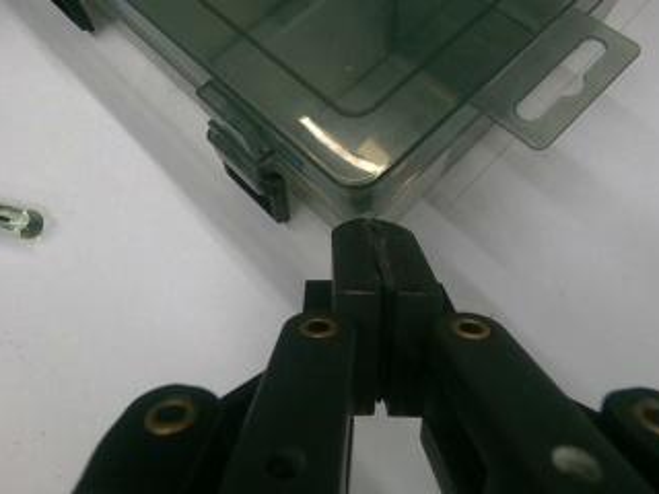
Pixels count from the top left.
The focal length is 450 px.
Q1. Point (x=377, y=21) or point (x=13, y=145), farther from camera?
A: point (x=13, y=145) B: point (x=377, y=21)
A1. A: point (x=13, y=145)

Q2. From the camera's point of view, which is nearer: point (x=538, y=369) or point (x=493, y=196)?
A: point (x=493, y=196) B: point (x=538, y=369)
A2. B: point (x=538, y=369)

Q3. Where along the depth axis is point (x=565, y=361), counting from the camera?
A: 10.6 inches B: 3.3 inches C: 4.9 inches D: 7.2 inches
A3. C: 4.9 inches

